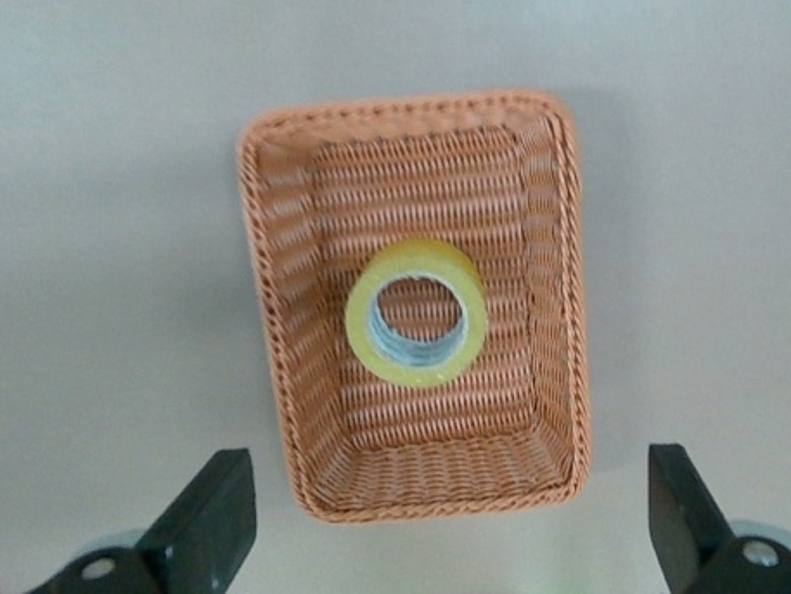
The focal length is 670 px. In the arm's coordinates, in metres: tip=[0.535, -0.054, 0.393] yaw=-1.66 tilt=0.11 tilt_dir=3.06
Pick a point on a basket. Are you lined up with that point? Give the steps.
Basket: at (438, 461)
Spot straight below the gripper: (477, 182)
Error right in the image ≈ -0.037 m
Error up in the image ≈ -0.242 m
Image right, in the arm's axes = (cos(yaw), sin(yaw)) = (cos(-1.66), sin(-1.66)) = (-0.089, -0.996)
Image up, in the arm's axes = (-sin(yaw), cos(yaw)) = (0.996, -0.089)
Move = error right · image right + error up · image up = -0.037 · (-0.089, -0.996) + (-0.242) · (0.996, -0.089) = (-0.238, 0.058) m
Target = tip + move = (0.535, -0.054) + (-0.238, 0.058) = (0.297, 0.004) m
Length of the move = √((-0.238)² + 0.058²) = 0.245 m
Lined up (within 0.02 m)? 0.245 ≥ 0.02, so no
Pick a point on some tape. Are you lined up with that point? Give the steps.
Tape: at (476, 316)
Spot straight below the gripper: (477, 182)
Error right in the image ≈ -0.001 m
Error up in the image ≈ -0.099 m
Image right, in the arm's axes = (cos(yaw), sin(yaw)) = (cos(-1.66), sin(-1.66)) = (-0.089, -0.996)
Image up, in the arm's axes = (-sin(yaw), cos(yaw)) = (0.996, -0.089)
Move = error right · image right + error up · image up = -0.001 · (-0.089, -0.996) + (-0.099) · (0.996, -0.089) = (-0.099, 0.010) m
Target = tip + move = (0.535, -0.054) + (-0.099, 0.010) = (0.436, -0.044) m
Length of the move = √((-0.099)² + 0.010²) = 0.100 m
Lined up (within 0.02 m)? 0.100 ≥ 0.02, so no
